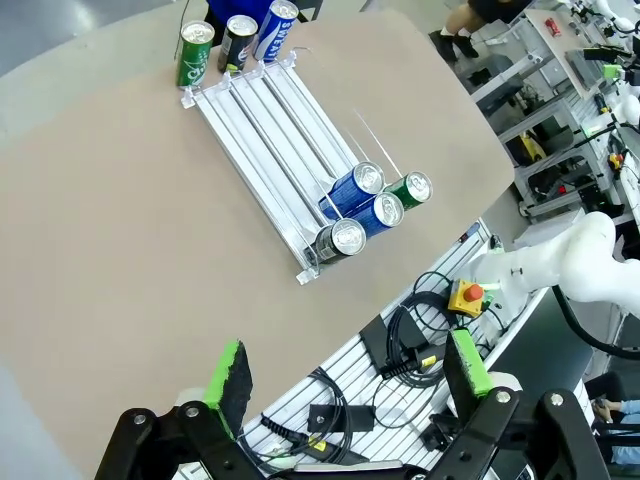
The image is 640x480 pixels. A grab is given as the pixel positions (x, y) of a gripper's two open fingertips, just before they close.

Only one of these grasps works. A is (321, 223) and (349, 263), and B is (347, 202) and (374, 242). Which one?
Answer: A

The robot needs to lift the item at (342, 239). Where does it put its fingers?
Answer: [[335, 216], [341, 267]]

